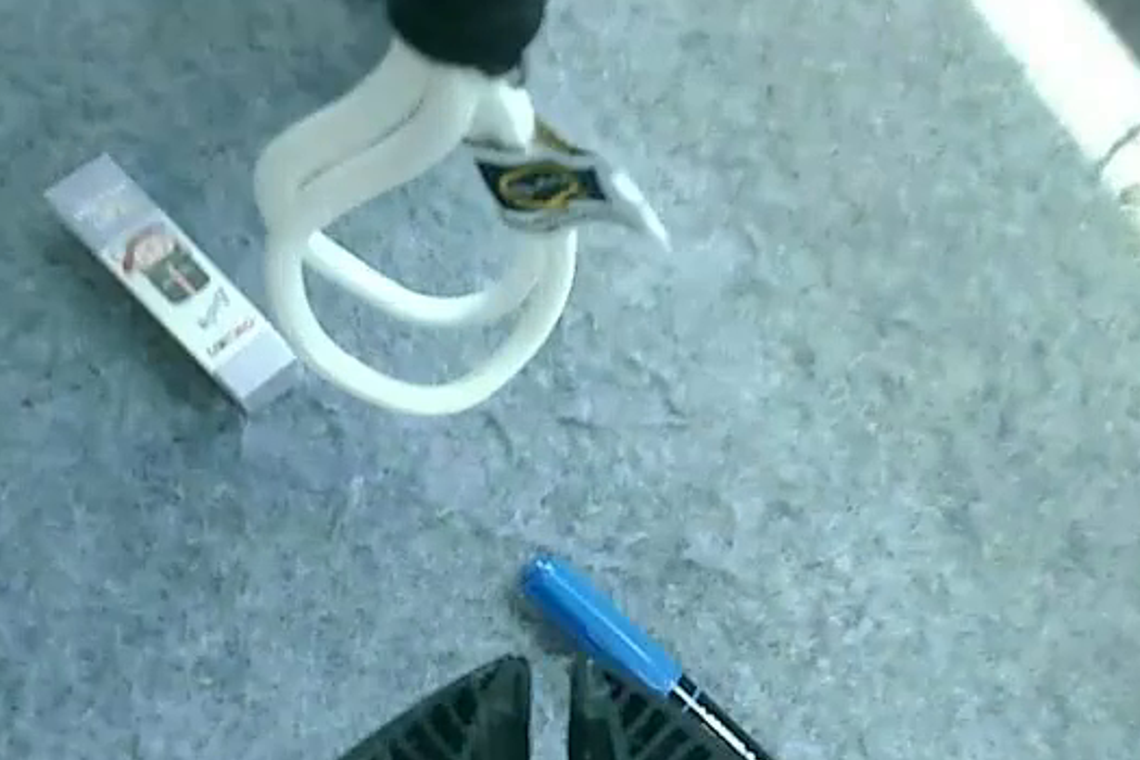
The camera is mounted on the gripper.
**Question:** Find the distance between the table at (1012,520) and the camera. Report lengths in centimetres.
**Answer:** 24.8

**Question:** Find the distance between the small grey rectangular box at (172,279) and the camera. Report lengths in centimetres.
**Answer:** 20.2

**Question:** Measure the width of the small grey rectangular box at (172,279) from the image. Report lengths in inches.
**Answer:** 0.6

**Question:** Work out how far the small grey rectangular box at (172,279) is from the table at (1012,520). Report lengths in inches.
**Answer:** 8.0

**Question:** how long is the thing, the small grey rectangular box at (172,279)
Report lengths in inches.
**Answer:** 2.4

